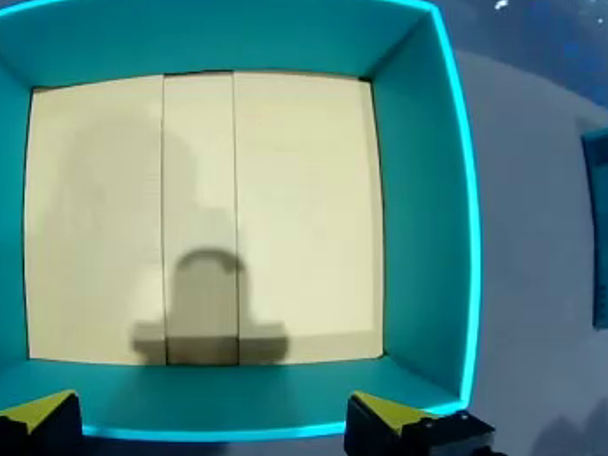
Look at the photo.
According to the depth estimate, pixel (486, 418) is thirty-nine centimetres from the camera.
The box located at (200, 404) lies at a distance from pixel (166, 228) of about sixteen centimetres.
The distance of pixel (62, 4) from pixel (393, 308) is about thirty-seven centimetres.
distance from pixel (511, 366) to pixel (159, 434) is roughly forty-two centimetres
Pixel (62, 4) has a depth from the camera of nineteen centimetres.
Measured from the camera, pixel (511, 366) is forty centimetres away.
